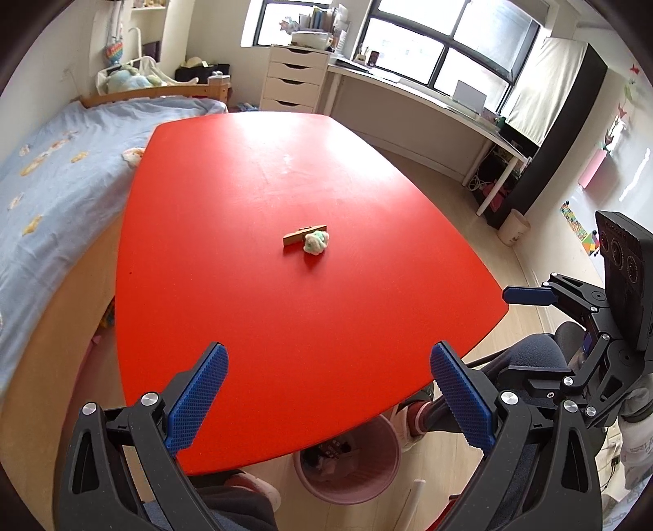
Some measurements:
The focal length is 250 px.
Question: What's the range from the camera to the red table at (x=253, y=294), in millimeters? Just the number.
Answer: 242

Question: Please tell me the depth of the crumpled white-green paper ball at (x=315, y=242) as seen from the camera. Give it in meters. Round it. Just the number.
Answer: 0.28

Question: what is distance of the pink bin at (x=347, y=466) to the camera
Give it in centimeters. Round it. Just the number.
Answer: 50

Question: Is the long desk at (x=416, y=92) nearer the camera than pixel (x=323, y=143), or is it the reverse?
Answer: pixel (x=323, y=143)

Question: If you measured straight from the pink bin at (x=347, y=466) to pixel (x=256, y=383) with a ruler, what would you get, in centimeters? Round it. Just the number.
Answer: 51

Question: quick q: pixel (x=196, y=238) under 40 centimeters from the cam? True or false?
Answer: true

